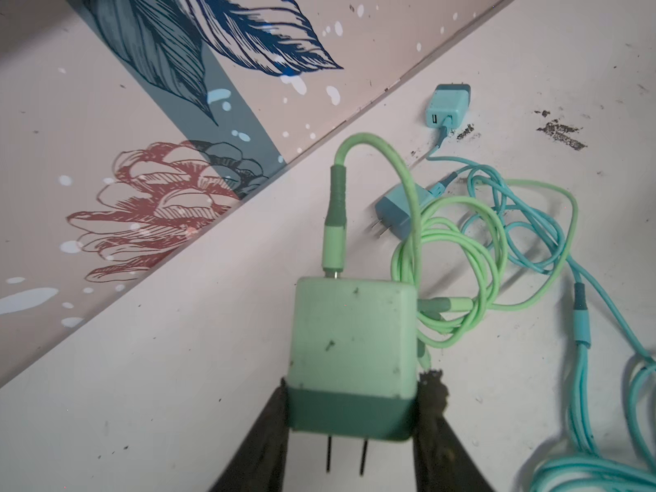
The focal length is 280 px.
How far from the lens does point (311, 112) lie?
0.410 metres

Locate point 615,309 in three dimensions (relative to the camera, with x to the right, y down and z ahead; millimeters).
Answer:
(199, 41, 177)

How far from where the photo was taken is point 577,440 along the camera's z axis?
15.6 cm

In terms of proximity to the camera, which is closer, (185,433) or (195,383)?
(185,433)

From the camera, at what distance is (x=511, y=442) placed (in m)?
0.169

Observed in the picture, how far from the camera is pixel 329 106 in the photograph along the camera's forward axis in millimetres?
417

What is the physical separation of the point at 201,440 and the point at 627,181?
420 millimetres

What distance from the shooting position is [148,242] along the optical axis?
40.7cm

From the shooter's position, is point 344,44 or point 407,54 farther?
point 407,54

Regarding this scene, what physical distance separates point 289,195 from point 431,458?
12.83 inches

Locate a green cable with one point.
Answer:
(446, 255)

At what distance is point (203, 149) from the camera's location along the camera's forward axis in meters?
0.376

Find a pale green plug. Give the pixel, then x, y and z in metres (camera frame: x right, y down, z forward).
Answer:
[352,340], at (0.008, 0.027, 0.086)

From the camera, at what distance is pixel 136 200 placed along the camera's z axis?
373 mm

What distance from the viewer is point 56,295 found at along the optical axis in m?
0.392

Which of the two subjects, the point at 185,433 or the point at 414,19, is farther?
the point at 414,19

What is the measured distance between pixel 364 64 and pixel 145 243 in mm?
399

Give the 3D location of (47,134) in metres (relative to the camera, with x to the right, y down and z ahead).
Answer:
(-0.285, -0.107, 0.302)

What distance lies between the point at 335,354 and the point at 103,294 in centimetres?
46.2
